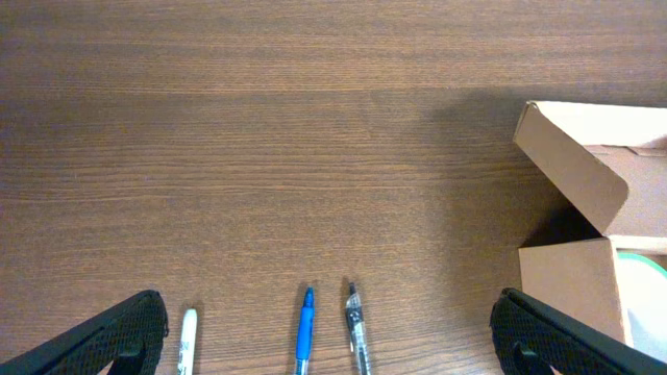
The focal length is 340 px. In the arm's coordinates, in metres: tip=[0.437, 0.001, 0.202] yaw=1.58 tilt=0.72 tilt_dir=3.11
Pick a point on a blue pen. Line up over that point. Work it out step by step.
Blue pen: at (304, 336)
Where the gripper would land: (325, 288)
Gap right in the picture ≈ -0.016 m
Gap up in the picture ≈ -0.039 m
Picture right, in the arm's axes = (cos(yaw), sin(yaw)) = (cos(1.58), sin(1.58)) = (-0.009, 1.000)
Picture up, in the arm's axes = (-sin(yaw), cos(yaw)) = (-1.000, -0.009)
Move = gap right * picture right + gap up * picture up = -0.016 * (-0.009, 1.000) + (-0.039) * (-1.000, -0.009) = (0.039, -0.016) m
New position = tip + move = (0.437, 0.001) + (0.039, -0.016) = (0.476, -0.015) m
Distance to move = sqrt(0.039^2 + (-0.016)^2) = 0.042 m
Lined up before the move (within 0.02 m)? 0.042 >= 0.02, so no
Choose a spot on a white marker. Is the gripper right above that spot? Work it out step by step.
White marker: at (186, 353)
Where the gripper would land: (325, 288)
Gap right in the picture ≈ -0.112 m
Gap up in the picture ≈ -0.052 m
Picture right, in the arm's axes = (cos(yaw), sin(yaw)) = (cos(1.58), sin(1.58)) = (-0.009, 1.000)
Picture up, in the arm's axes = (-sin(yaw), cos(yaw)) = (-1.000, -0.009)
Move = gap right * picture right + gap up * picture up = -0.112 * (-0.009, 1.000) + (-0.052) * (-1.000, -0.009) = (0.053, -0.112) m
New position = tip + move = (0.437, 0.001) + (0.053, -0.112) = (0.490, -0.111) m
Distance to move = sqrt(0.053^2 + (-0.112)^2) = 0.124 m
Lined up (within 0.02 m)? 0.124 >= 0.02, so no
